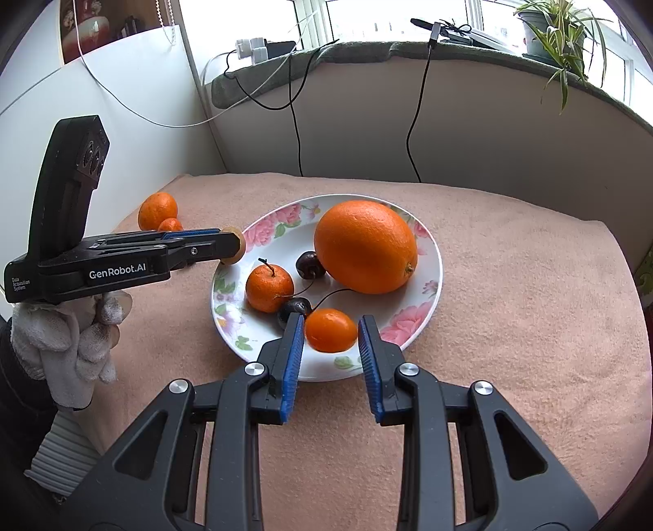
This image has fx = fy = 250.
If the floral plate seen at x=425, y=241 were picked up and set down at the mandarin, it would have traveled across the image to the left.
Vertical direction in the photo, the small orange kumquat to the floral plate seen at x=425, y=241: up.
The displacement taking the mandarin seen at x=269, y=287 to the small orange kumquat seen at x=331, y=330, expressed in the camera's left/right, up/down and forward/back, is 43 mm right, 14 mm down and 55 mm back.
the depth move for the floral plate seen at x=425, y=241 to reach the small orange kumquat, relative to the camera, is closer
